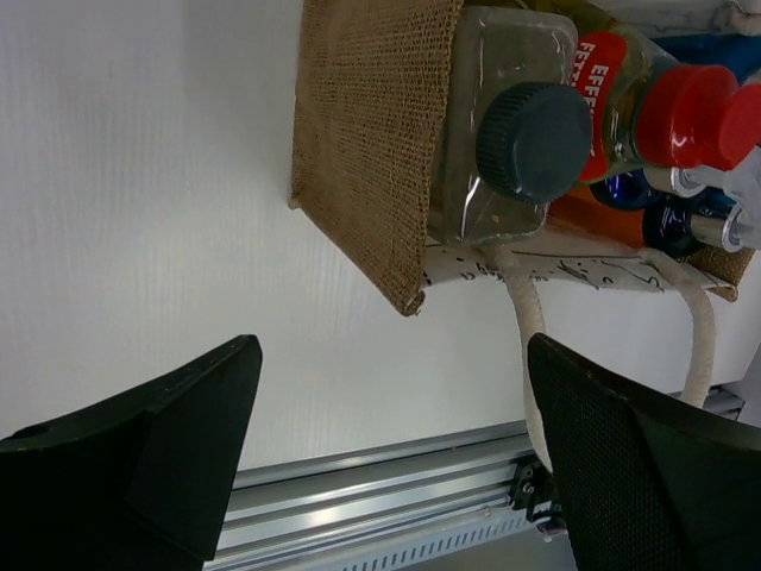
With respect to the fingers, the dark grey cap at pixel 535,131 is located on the right.
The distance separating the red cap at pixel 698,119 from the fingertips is 11.6 cm.
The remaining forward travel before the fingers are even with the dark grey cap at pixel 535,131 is 3.8 cm.
